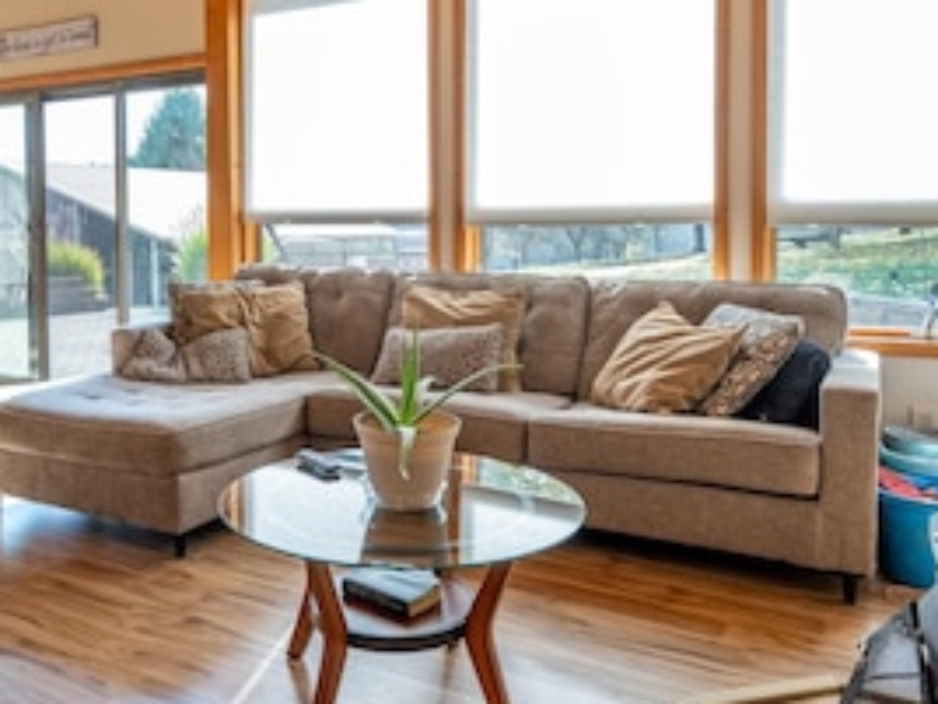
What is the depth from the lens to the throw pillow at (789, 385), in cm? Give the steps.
Opposite edges: (807, 340), (788, 427)
Physical span across the line of sight ≈ 29.3 cm
Span in the image = √((807 − 788)² + (427 − 340)²) = 89 px
Focal length ≈ 920 px
Depth = focal length × physical span ÷ span in the image = 920 × 29.3 ÷ 89 = 302.9 cm
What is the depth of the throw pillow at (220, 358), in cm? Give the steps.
Opposite edges: (179, 354), (253, 355)
Physical span across the line of sight ≈ 31.5 cm
Span in the image = √((253 − 179)² + (355 − 354)²) = 74 px
Depth = focal length × physical span ÷ span in the image = 920 × 31.5 ÷ 74 = 391.6 cm
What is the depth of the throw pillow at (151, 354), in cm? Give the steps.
Opposite edges: (114, 368), (186, 368)
Physical span across the line of sight ≈ 30.9 cm
Span in the image = 186 − 114 = 72 px
Depth = focal length × physical span ÷ span in the image = 920 × 30.9 ÷ 72 = 394.8 cm
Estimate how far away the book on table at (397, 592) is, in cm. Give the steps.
Opposite edges: (342, 592), (441, 597)
Physical span across the line of sight ≈ 24.4 cm
Span in the image = √((441 − 342)² + (597 − 592)²) = 99 px
Depth = focal length × physical span ÷ span in the image = 920 × 24.4 ÷ 99 = 226.7 cm
